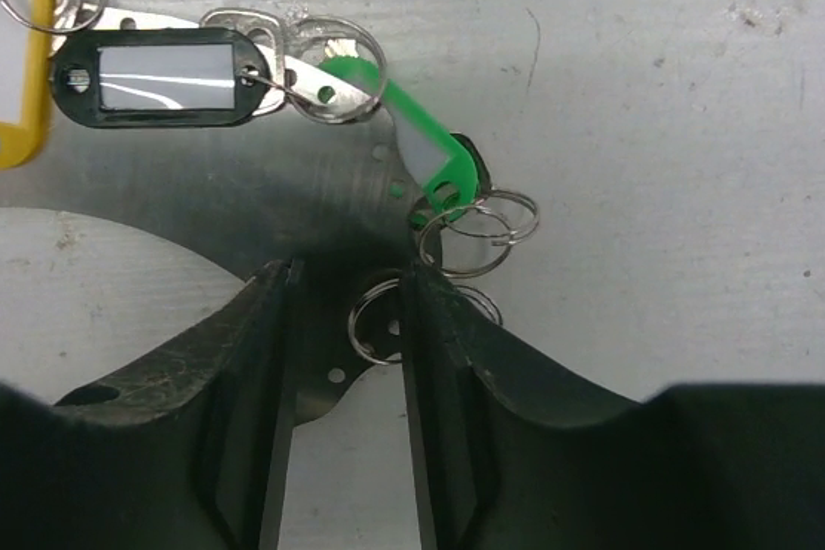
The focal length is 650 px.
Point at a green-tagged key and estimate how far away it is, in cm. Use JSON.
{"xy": [438, 160], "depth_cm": 15.6}
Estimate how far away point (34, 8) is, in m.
0.14
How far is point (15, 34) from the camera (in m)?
0.14
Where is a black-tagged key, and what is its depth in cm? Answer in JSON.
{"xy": [137, 77], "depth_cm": 14.9}
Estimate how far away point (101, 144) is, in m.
0.15
